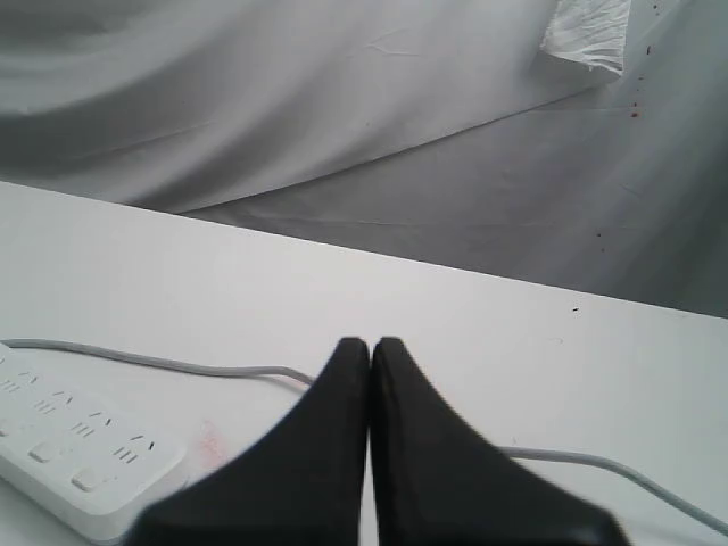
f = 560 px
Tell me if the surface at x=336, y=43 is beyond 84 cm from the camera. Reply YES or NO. YES
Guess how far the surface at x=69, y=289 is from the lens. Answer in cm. 61.3 cm
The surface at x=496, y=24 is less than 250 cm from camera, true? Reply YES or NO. YES
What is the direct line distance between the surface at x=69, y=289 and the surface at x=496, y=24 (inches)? 33.5 in
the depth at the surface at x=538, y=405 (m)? 0.476 m
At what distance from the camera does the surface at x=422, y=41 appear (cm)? 109.1 cm
